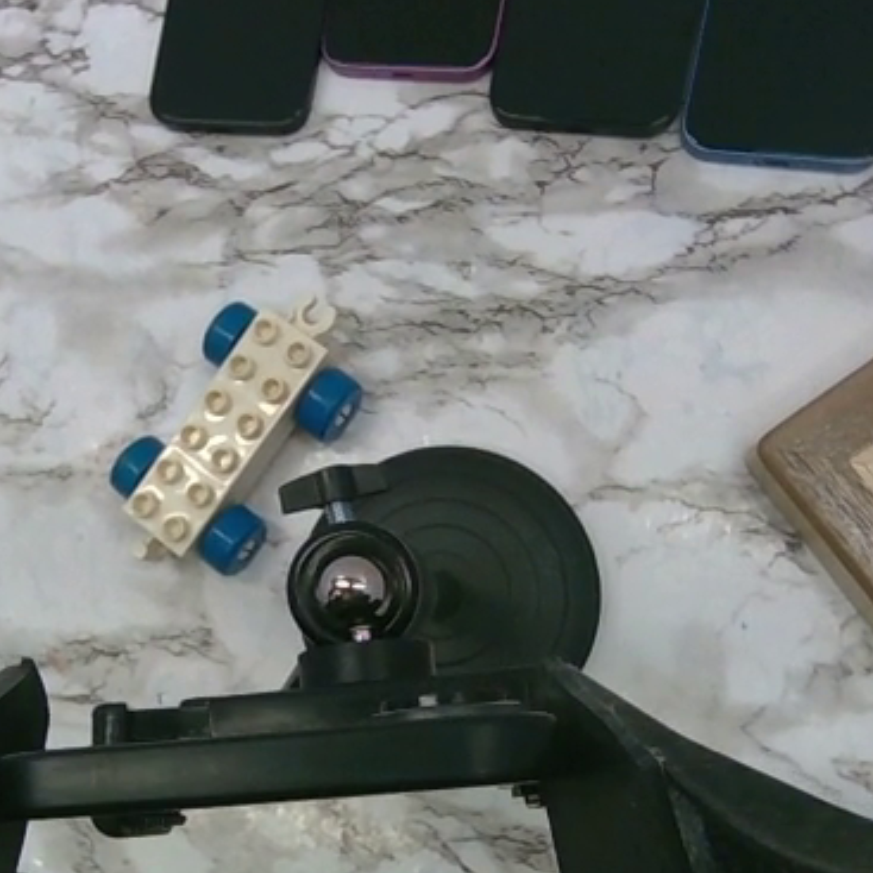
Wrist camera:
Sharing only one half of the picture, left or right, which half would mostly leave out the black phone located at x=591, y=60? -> left
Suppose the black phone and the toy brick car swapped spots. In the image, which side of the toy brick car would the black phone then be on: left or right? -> left
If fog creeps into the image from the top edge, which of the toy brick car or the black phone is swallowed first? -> the black phone
